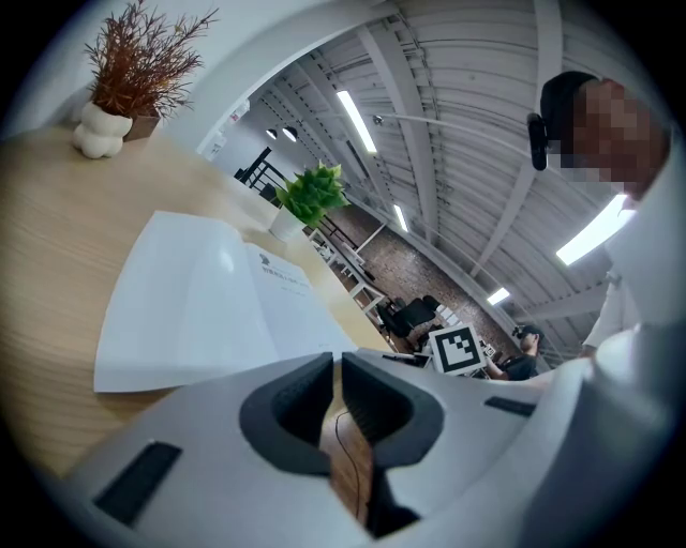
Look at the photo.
| the spot at (402,147) depth from viewpoint | 8 ft |
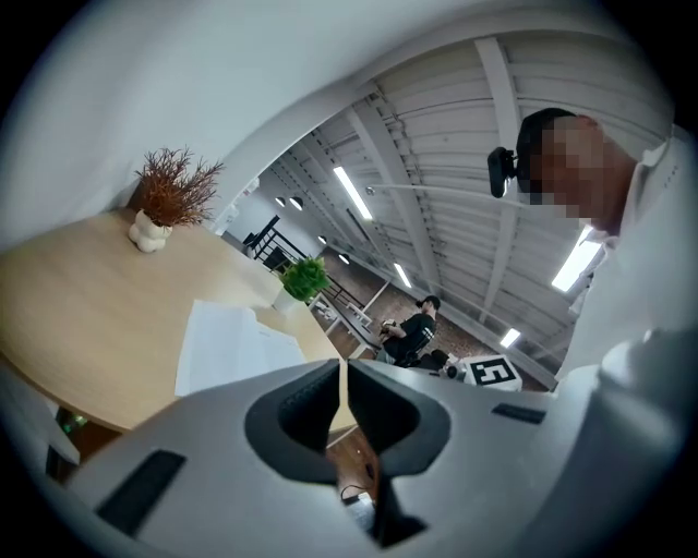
| the spot at (452,196) depth from viewpoint | 6 ft |
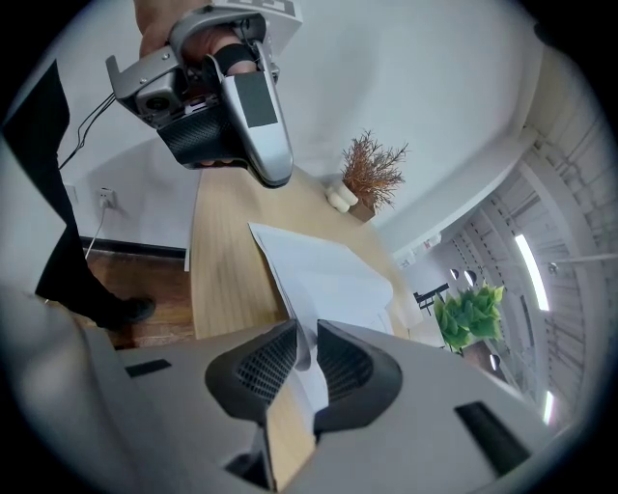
| the spot at (385,213) depth from viewpoint | 4 ft |
